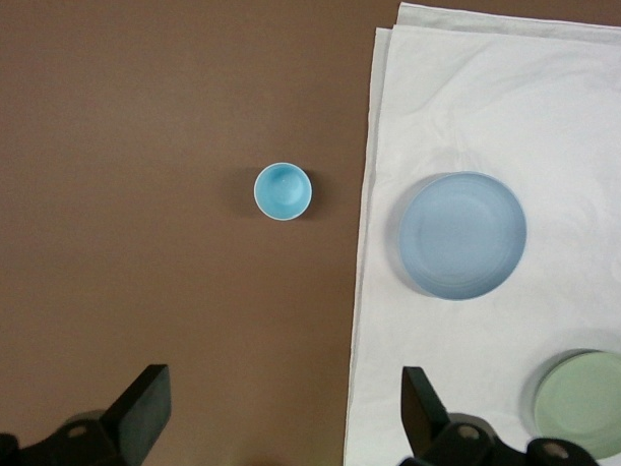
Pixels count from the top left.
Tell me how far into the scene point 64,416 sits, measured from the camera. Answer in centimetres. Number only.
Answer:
65.4
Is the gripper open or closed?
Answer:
Open
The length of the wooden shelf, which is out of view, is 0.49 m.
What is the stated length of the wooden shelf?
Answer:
0.49 m
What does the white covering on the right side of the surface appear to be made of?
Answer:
It appears to be made of fabric.
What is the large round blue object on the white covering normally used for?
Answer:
Serving food
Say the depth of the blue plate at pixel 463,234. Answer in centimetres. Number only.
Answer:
61.0
